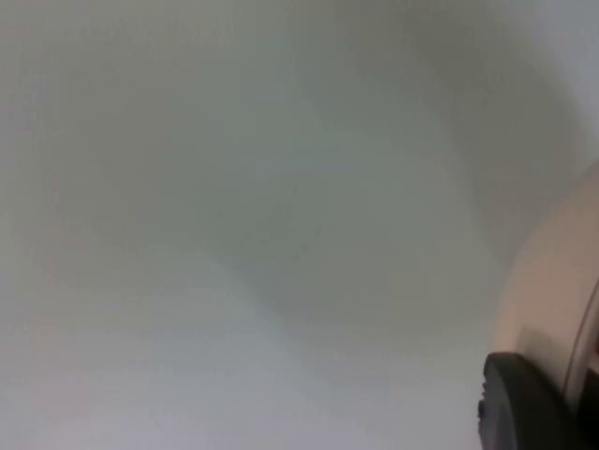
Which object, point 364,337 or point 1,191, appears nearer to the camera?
point 1,191

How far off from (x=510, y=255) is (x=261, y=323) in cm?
10.7

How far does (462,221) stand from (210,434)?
0.136m

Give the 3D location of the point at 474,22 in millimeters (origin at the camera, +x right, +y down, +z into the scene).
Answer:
(67, -82, 225)

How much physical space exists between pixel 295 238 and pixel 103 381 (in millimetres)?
95

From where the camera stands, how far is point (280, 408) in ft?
0.786

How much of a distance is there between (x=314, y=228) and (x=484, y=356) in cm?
9.3

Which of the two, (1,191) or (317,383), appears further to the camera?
(317,383)

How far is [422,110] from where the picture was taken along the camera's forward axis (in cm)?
22.8

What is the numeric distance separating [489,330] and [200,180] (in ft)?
0.444

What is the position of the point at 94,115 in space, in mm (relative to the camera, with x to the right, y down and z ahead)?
(-77, -44, 215)

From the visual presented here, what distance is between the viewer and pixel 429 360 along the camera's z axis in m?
0.244

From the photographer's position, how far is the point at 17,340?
22.4 centimetres

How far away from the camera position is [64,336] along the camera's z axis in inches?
8.89

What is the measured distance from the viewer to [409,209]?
232mm

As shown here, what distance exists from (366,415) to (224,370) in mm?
63

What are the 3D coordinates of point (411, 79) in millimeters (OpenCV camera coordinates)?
(42, -61, 225)

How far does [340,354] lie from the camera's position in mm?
239

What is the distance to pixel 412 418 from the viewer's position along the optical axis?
24.7cm

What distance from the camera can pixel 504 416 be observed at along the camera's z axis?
0.101 meters
